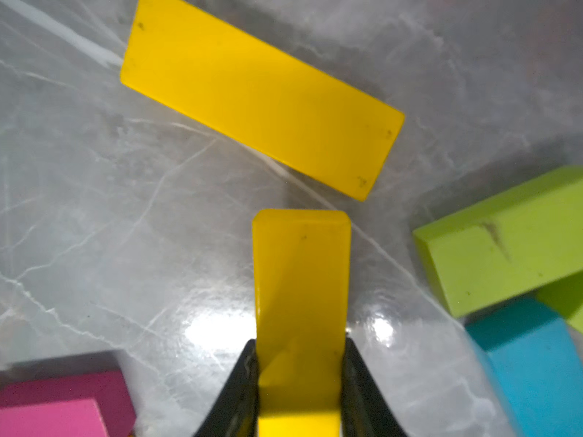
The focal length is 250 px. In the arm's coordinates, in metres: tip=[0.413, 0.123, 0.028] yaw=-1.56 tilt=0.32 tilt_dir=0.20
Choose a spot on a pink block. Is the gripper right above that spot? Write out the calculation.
Pink block: at (83, 405)
Spot straight below the gripper: (291, 353)
Gap right in the image ≈ -0.090 m
Gap up in the image ≈ -0.029 m
Image right, in the arm's axes = (cos(yaw), sin(yaw)) = (cos(-1.56), sin(-1.56)) = (0.011, -1.000)
Image up, in the arm's axes = (-sin(yaw), cos(yaw)) = (1.000, 0.011)
Move = gap right × image right + gap up × image up = -0.090 × (0.011, -1.000) + (-0.029) × (1.000, 0.011) = (-0.030, 0.090) m
Goal = tip + move = (0.413, 0.123) + (-0.030, 0.090) = (0.383, 0.213) m
Distance to move = √((-0.030)² + 0.090²) = 0.095 m
Lined up (within 0.02 m)? 0.095 ≥ 0.02, so no
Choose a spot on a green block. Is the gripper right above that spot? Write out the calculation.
Green block: at (544, 229)
Spot straight below the gripper: (291, 353)
Gap right in the image ≈ 0.087 m
Gap up in the image ≈ 0.047 m
Image right, in the arm's axes = (cos(yaw), sin(yaw)) = (cos(-1.56), sin(-1.56)) = (0.011, -1.000)
Image up, in the arm's axes = (-sin(yaw), cos(yaw)) = (1.000, 0.011)
Move = gap right × image right + gap up × image up = 0.087 × (0.011, -1.000) + 0.047 × (1.000, 0.011) = (0.048, -0.086) m
Goal = tip + move = (0.413, 0.123) + (0.048, -0.086) = (0.461, 0.037) m
Distance to move = √(0.048² + (-0.086)²) = 0.098 m
Lined up (within 0.02 m)? 0.098 ≥ 0.02, so no
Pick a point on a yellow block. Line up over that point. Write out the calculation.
Yellow block: at (195, 62)
Spot straight below the gripper: (291, 353)
Gap right in the image ≈ -0.033 m
Gap up in the image ≈ 0.098 m
Image right, in the arm's axes = (cos(yaw), sin(yaw)) = (cos(-1.56), sin(-1.56)) = (0.011, -1.000)
Image up, in the arm's axes = (-sin(yaw), cos(yaw)) = (1.000, 0.011)
Move = gap right × image right + gap up × image up = -0.033 × (0.011, -1.000) + 0.098 × (1.000, 0.011) = (0.098, 0.034) m
Goal = tip + move = (0.413, 0.123) + (0.098, 0.034) = (0.511, 0.157) m
Distance to move = √(0.098² + 0.034²) = 0.104 m
Lined up before moving (within 0.02 m)? 0.104 ≥ 0.02, so no
